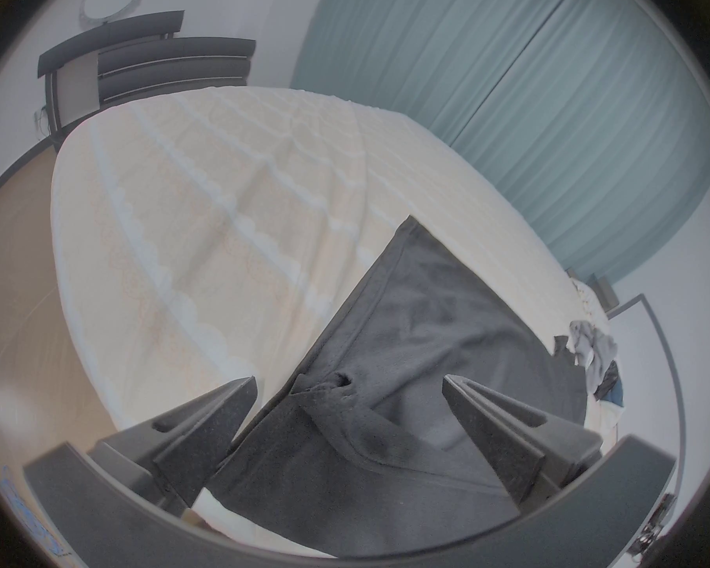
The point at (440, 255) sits 23.7 centimeters from the camera.
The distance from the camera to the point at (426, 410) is 13.4 centimeters.
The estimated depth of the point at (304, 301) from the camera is 14.2 centimeters.
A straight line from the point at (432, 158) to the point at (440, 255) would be 48.9 centimeters long.
